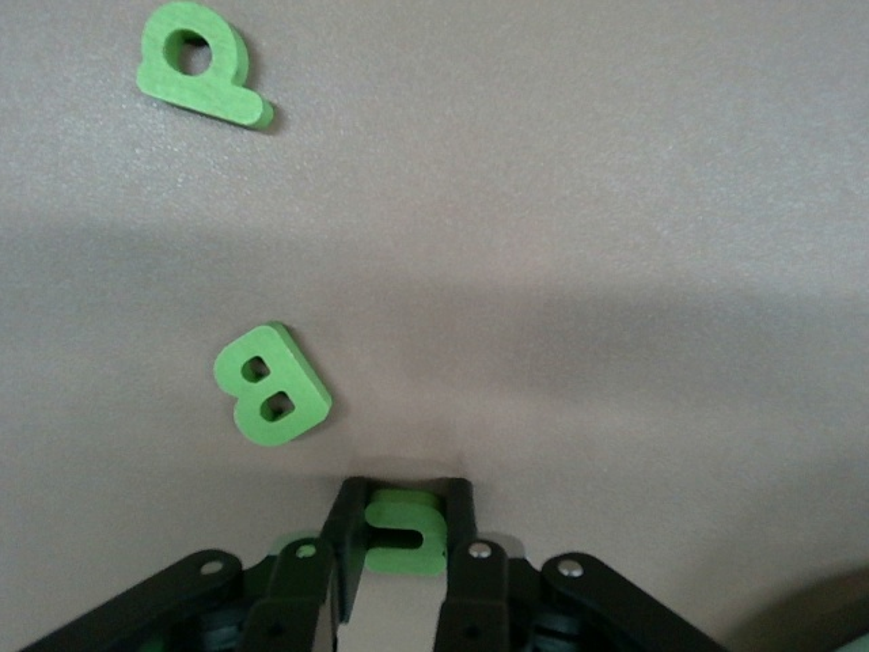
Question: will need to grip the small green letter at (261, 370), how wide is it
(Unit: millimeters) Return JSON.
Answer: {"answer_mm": 24}

